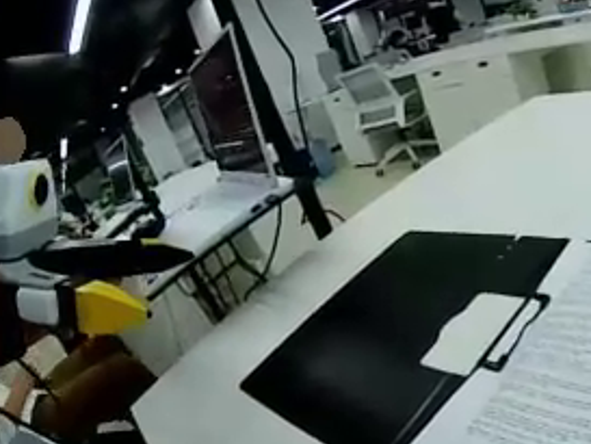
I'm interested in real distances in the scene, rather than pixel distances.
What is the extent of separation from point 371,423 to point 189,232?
0.479m

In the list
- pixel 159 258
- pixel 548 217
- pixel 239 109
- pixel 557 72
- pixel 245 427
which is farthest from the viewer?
pixel 557 72

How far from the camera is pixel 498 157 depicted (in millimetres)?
768

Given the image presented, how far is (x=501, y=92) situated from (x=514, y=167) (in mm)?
2056

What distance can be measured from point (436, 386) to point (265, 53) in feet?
14.955

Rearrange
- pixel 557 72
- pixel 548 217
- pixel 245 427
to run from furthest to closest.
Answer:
1. pixel 557 72
2. pixel 548 217
3. pixel 245 427

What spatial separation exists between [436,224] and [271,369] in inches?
12.03

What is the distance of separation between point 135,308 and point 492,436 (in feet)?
0.790

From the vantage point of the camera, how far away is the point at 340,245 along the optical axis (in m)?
0.722

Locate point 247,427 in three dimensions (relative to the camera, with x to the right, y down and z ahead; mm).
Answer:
(-58, 197, 426)

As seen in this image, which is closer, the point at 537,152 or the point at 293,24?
the point at 537,152

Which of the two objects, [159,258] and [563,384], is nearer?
[563,384]

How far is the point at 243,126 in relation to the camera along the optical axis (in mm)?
681

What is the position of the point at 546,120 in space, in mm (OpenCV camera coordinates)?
(512, -236, 857)

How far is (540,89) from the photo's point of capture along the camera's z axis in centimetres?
253.8

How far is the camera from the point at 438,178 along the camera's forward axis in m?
0.799

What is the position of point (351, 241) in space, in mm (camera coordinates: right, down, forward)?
(88, 31, 716)

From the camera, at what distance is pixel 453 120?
282.2 centimetres

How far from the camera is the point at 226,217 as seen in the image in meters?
0.673

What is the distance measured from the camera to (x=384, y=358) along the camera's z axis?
0.412 m

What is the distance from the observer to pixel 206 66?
0.747m

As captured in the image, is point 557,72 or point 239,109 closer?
point 239,109

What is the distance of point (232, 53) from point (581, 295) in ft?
1.733
